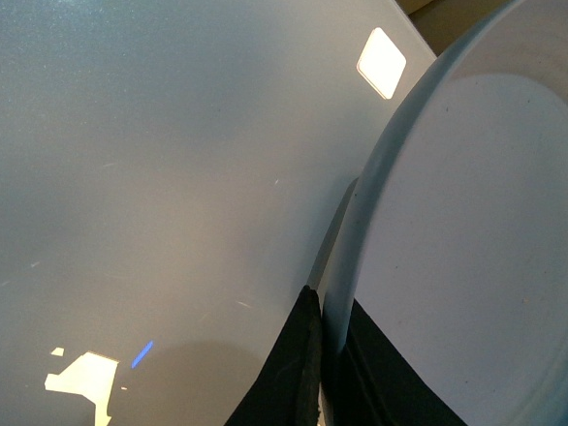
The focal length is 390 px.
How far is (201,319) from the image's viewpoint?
388 mm

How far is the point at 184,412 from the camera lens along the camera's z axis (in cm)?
37.6

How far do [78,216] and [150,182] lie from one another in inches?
2.72

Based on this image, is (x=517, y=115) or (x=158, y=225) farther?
(x=158, y=225)

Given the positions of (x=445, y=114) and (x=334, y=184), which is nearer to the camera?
(x=445, y=114)

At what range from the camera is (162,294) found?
368 mm

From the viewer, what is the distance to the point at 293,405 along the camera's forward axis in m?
0.062

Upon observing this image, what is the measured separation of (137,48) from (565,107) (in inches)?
13.49

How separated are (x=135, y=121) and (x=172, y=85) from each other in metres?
0.053

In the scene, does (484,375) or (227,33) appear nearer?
(484,375)

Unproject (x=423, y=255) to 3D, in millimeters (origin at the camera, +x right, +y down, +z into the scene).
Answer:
(46, 14, 126)

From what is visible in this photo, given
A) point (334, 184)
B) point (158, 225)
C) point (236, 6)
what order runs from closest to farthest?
1. point (158, 225)
2. point (236, 6)
3. point (334, 184)

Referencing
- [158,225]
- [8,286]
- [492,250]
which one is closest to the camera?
[492,250]

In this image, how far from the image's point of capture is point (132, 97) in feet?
1.172

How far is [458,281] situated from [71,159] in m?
0.317

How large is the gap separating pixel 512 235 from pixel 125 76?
0.339m

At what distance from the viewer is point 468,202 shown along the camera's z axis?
0.135 metres

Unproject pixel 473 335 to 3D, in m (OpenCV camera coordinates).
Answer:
(0.074, 0.048, 0.148)

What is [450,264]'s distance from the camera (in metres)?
0.135

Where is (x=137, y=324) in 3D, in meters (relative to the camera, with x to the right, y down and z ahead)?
(-0.135, 0.103, 0.355)

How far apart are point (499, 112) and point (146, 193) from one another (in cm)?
30.6

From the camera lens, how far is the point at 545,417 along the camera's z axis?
0.171 meters

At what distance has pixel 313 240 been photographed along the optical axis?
1.543 feet
